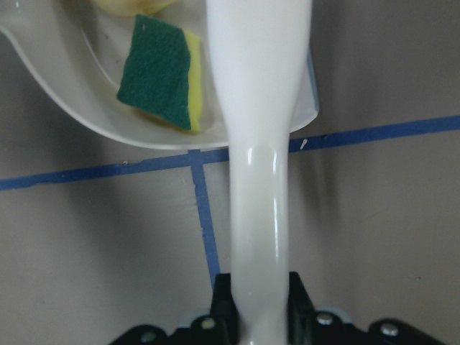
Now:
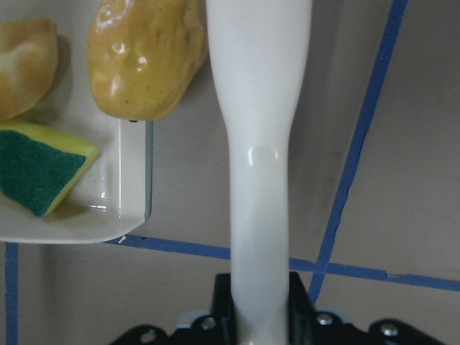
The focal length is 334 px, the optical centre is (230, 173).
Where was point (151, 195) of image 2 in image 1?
[322, 85]
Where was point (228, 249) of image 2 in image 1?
[420, 122]
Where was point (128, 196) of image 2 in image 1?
[300, 93]
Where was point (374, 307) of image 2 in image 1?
out of view
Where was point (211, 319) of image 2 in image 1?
on the gripper
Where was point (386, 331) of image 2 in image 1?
on the gripper
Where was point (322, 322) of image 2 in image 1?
on the gripper
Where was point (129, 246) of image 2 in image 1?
[311, 150]
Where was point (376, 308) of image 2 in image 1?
out of view
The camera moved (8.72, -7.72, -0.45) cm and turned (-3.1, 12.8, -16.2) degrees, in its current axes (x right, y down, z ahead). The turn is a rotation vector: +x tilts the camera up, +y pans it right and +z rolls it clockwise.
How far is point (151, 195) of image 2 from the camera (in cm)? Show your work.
In image 1: (322, 85)
Lens distortion: small
Without the rotation = (322, 85) rotated by (3.1, -12.8, 16.2) degrees = (269, 88)
Shift in x = 269 - 151 = 118 px
Pixels from centre = 269 - 230 = 39 px
Depth = (focal length · move right - pixels from centre · move ahead) / shift = (334 · 8.72 - 39 · (-0.45)) / 118 = (2912.48 - (-17.55)) / 118 = 2930.03 / 118 = 24.8 cm
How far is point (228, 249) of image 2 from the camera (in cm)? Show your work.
In image 1: (420, 122)
Lens distortion: small
Without the rotation = (420, 122) rotated by (3.1, -12.8, 16.2) degrees = (341, 150)
Shift in x = 341 - 228 = 113 px
Pixels from centre = 341 - 230 = 111 px
Depth = (focal length · move right - pixels from centre · move ahead) / shift = (334 · 8.72 - 111 · (-0.45)) / 113 = (2912.48 - (-49.95)) / 113 = 2962.43 / 113 = 26.2 cm
